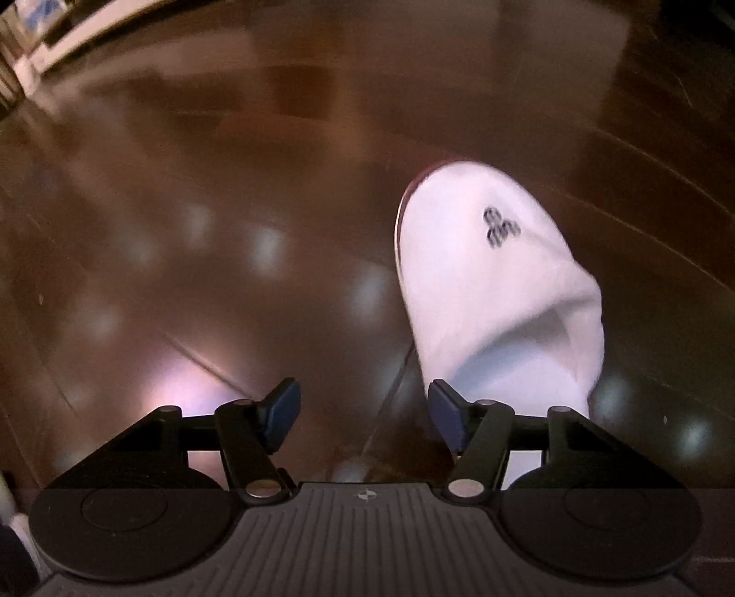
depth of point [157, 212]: 26.3 cm.
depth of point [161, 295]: 23.2 cm.
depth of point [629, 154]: 22.6 cm.
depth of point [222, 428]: 8.8 cm.
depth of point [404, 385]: 19.0 cm.
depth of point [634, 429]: 15.7 cm.
